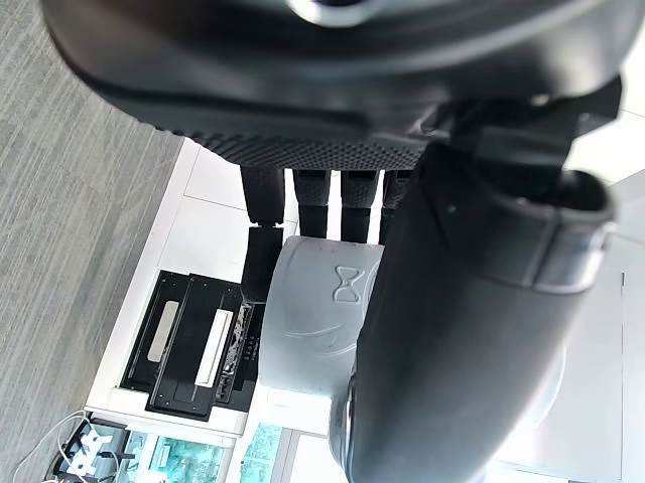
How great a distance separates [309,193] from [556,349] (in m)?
0.110

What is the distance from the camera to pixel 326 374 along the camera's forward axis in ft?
0.354

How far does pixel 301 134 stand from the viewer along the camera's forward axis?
5.7 cm

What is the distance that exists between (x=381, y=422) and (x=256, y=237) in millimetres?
95

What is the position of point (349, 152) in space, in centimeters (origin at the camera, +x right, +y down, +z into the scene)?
(0.3, -2.6, 7.6)

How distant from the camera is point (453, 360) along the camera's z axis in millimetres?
49

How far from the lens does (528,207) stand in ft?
0.129

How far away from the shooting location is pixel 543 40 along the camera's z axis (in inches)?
1.51

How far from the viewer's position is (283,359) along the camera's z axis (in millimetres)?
109

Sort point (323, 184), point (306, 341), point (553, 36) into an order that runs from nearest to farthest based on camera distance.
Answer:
point (553, 36), point (306, 341), point (323, 184)

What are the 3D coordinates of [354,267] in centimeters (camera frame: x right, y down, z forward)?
(0.7, 0.5, 11.8)

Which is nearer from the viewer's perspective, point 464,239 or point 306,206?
point 464,239

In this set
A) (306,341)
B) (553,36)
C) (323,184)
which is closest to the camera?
(553,36)

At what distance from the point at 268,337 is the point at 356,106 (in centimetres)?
8.7

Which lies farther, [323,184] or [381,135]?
[323,184]

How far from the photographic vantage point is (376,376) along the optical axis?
0.203 ft

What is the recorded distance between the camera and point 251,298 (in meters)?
0.127

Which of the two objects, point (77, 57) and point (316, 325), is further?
point (316, 325)

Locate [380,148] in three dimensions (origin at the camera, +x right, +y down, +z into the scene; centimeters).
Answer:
(1.0, -2.6, 7.2)

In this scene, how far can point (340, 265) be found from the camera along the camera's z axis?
117 millimetres

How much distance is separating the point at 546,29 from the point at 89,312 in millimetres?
1107

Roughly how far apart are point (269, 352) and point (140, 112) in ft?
0.275

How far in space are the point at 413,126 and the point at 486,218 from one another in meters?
0.021
